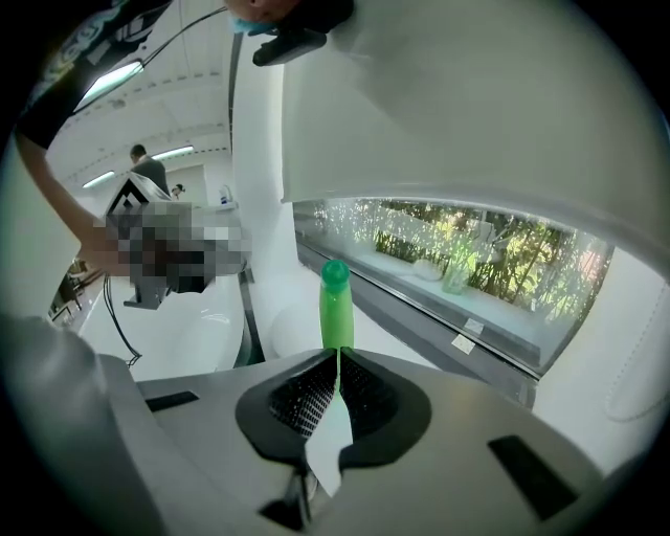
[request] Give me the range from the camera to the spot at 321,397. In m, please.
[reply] Close to 0.083 m.
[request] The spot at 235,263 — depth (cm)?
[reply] 17.7 cm.
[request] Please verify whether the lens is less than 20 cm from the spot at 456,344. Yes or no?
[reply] No.
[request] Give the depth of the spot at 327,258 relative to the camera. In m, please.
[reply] Roughly 0.673 m from the viewpoint.
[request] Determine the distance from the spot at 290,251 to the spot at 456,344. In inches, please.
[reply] I'd say 24.7 in.
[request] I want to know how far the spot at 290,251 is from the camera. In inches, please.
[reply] I'd say 25.7 in.
